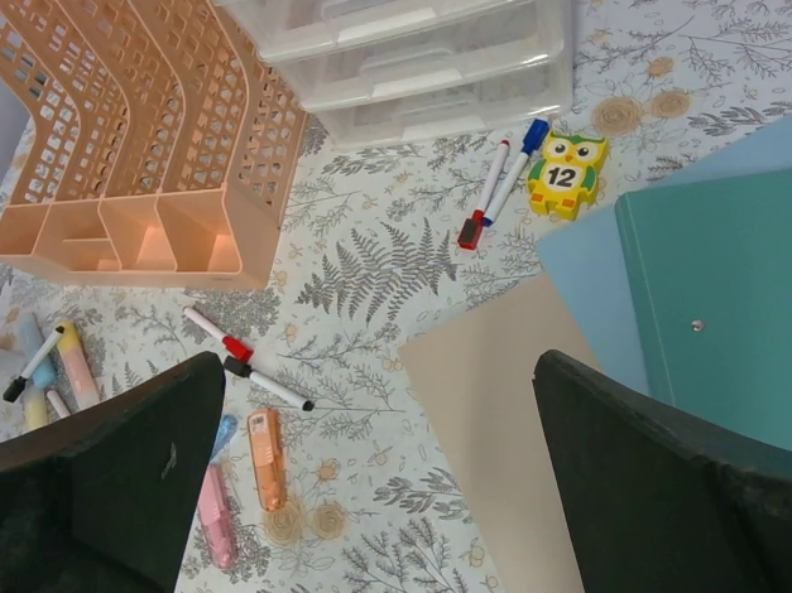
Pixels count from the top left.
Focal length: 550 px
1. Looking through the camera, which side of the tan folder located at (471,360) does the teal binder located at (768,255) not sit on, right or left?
Left.
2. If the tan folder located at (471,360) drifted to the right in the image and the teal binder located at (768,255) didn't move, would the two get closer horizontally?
Yes.
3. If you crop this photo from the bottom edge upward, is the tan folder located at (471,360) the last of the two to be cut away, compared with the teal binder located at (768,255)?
No.
